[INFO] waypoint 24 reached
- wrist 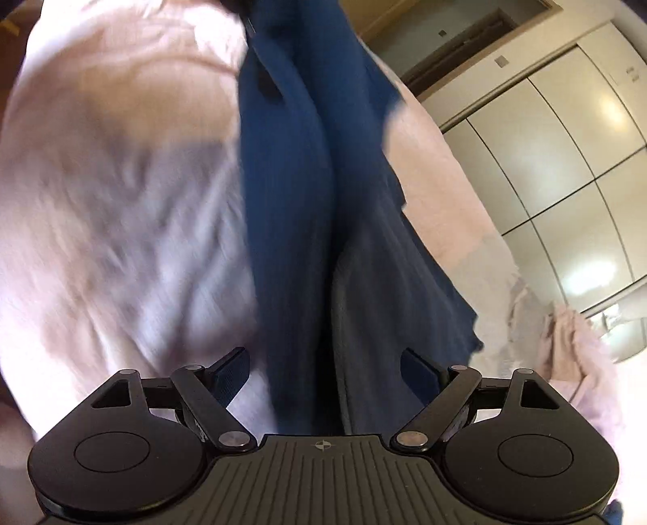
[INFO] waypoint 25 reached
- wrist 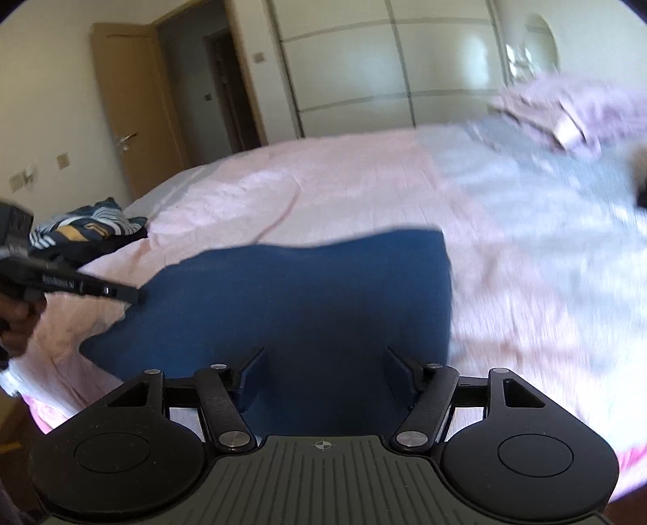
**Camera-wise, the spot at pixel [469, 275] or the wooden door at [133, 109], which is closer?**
spot at pixel [469, 275]

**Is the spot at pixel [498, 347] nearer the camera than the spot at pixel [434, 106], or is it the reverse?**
spot at pixel [498, 347]

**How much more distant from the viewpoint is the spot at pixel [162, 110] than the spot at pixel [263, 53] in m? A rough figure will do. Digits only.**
0.3

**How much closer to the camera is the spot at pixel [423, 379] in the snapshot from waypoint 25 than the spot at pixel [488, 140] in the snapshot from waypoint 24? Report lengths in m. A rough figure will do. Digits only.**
1.7

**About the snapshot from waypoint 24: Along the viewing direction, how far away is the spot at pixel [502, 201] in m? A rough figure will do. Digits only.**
1.9

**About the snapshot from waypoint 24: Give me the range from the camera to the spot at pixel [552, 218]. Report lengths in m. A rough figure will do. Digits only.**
1.7

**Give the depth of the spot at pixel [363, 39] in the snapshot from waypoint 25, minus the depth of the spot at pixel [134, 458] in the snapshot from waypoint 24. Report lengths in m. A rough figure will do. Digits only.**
1.6

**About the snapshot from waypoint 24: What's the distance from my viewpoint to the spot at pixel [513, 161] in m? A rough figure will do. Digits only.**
1.8

